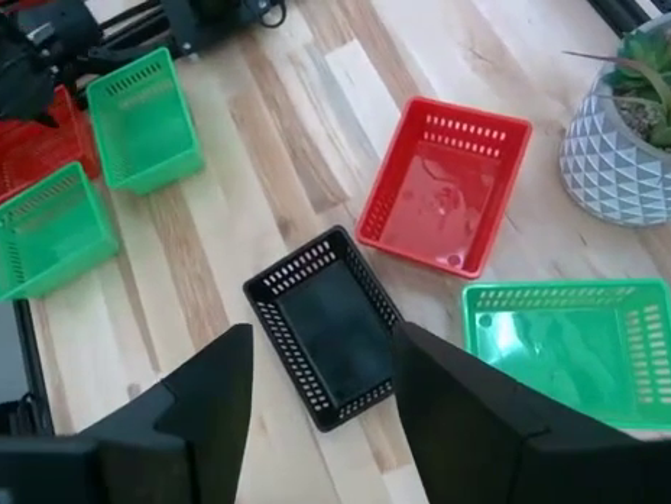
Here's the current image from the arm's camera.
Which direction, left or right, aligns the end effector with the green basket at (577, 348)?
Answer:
right
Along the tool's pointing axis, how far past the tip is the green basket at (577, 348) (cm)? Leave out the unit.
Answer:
27
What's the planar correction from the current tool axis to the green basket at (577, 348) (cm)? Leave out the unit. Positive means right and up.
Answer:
[26, -16]
